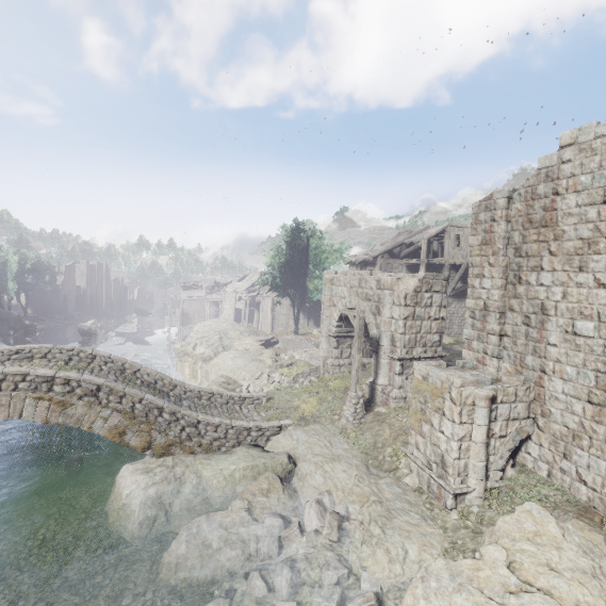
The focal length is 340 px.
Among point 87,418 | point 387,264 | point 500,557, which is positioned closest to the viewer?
point 500,557

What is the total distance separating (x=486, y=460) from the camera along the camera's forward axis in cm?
944

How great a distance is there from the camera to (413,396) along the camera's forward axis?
11.1 meters

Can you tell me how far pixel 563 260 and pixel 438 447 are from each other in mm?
6271

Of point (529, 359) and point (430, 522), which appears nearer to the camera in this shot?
point (430, 522)

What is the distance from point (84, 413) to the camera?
38.4 ft

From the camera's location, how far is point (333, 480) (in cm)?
1133

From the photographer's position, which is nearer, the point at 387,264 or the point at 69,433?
the point at 69,433

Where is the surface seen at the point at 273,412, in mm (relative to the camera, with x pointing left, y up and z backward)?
(1513, -5557, -17194)

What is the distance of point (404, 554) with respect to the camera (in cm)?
829

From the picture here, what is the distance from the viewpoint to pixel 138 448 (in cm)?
1249

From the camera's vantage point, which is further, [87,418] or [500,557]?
[87,418]

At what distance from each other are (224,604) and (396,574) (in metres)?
4.06

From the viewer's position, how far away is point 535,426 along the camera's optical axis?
394 inches

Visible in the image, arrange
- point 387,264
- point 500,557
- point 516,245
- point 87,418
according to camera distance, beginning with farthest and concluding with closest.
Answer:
point 387,264 > point 87,418 > point 516,245 > point 500,557

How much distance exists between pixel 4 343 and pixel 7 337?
509 centimetres

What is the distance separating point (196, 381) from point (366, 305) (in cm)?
1714

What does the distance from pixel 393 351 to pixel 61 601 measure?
526 inches

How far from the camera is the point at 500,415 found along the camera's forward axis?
9728 mm

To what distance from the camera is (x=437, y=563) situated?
631cm

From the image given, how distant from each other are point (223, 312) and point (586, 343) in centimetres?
5484

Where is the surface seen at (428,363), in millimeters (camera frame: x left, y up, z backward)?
(-4065, -1979, -11074)

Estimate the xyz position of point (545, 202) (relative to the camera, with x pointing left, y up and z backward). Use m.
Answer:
(-6.92, 2.84, -9.78)
